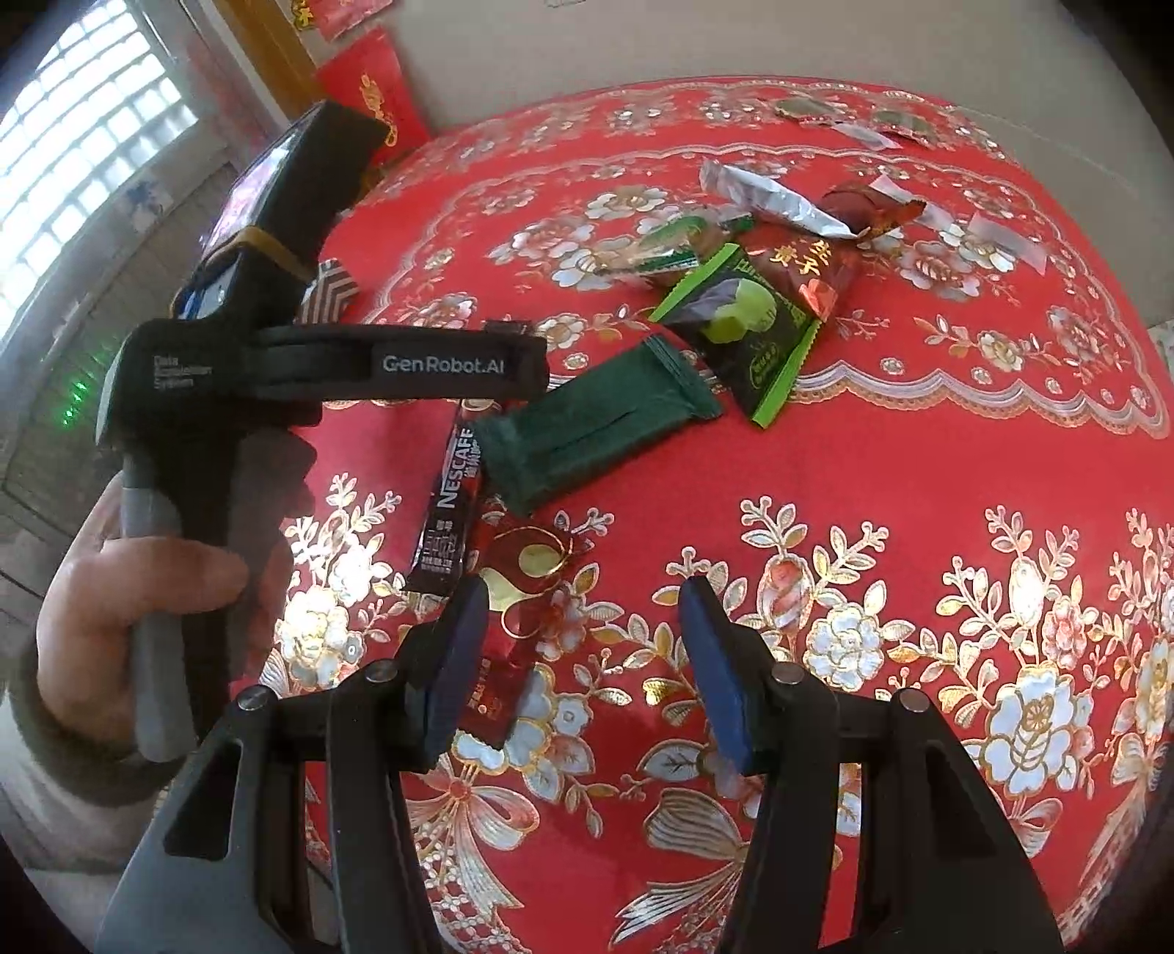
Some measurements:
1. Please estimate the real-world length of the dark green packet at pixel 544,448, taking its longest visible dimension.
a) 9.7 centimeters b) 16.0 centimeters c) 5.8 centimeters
a
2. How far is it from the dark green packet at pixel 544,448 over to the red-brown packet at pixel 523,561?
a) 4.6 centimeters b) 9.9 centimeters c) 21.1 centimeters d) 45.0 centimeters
a
